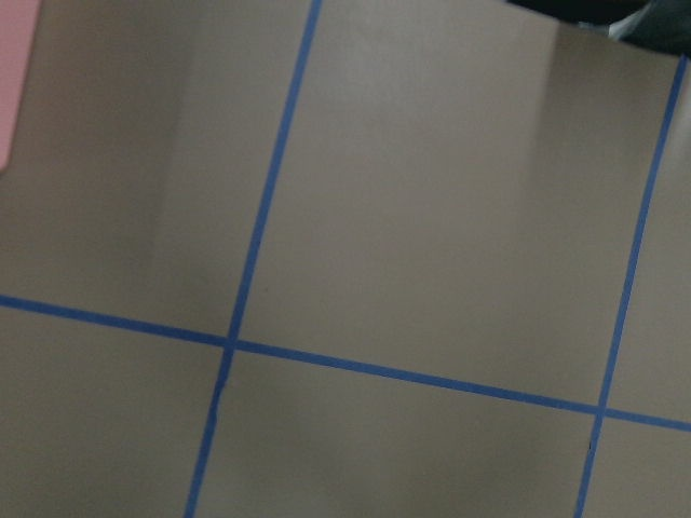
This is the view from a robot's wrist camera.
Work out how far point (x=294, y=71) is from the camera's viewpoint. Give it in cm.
Point (x=294, y=71) sits about 45.0 centimetres away.
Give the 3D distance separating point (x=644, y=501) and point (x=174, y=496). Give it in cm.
Looks like 47.7 centimetres.
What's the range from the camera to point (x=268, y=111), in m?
Maybe 0.448 metres.
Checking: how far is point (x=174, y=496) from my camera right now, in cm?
Its depth is about 44.4 centimetres.
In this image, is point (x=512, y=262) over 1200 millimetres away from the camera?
Nope.
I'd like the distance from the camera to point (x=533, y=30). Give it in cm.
Around 48.7 centimetres.
